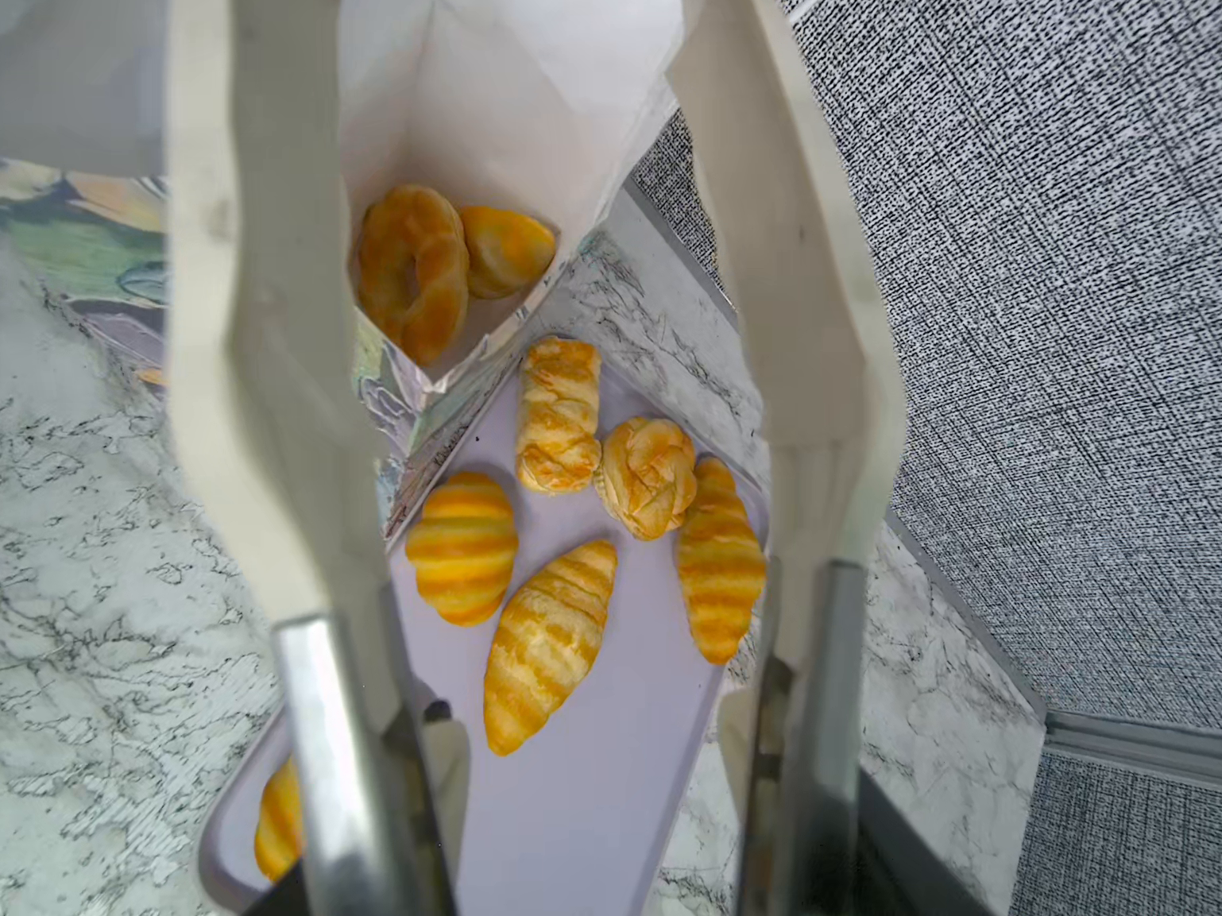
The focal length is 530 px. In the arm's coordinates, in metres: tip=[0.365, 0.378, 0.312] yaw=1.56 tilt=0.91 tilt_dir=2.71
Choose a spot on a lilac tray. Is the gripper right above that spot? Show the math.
Lilac tray: at (584, 795)
Going straight down, the gripper lands at: (616, 733)
Error right in the image ≈ 0.130 m (measured parallel to the ground, though from here the point appears left of the landing spot)
Error up in the image ≈ -0.086 m
Image right, in the arm's axes = (cos(yaw), sin(yaw)) = (cos(1.56), sin(1.56)) = (0.011, 1.000)
Image up, in the arm's axes = (-sin(yaw), cos(yaw)) = (-1.000, 0.011)
Move = error right × image right + error up × image up = 0.130 × (0.011, 1.000) + (-0.086) × (-1.000, 0.011) = (0.087, 0.129) m
Goal = tip + move = (0.365, 0.378) + (0.087, 0.129) = (0.452, 0.507) m
Distance to move = √(0.087² + 0.129²) = 0.156 m
Lined up (within 0.02 m)? 0.156 ≥ 0.02, so no
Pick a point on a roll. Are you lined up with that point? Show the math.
Roll: at (504, 247)
Going straight down, the gripper lands at: (616, 733)
Error right in the image ≈ 0.020 m (measured parallel to the ground, though from here the point appears left of the landing spot)
Error up in the image ≈ 0.222 m
Image right, in the arm's axes = (cos(yaw), sin(yaw)) = (cos(1.56), sin(1.56)) = (0.011, 1.000)
Image up, in the arm's axes = (-sin(yaw), cos(yaw)) = (-1.000, 0.011)
Move = error right × image right + error up × image up = 0.020 × (0.011, 1.000) + 0.222 × (-1.000, 0.011) = (-0.222, 0.022) m
Goal = tip + move = (0.365, 0.378) + (-0.222, 0.022) = (0.143, 0.400) m
Distance to move = √((-0.222)² + 0.022²) = 0.223 m
Lined up (within 0.02 m)? 0.223 ≥ 0.02, so no
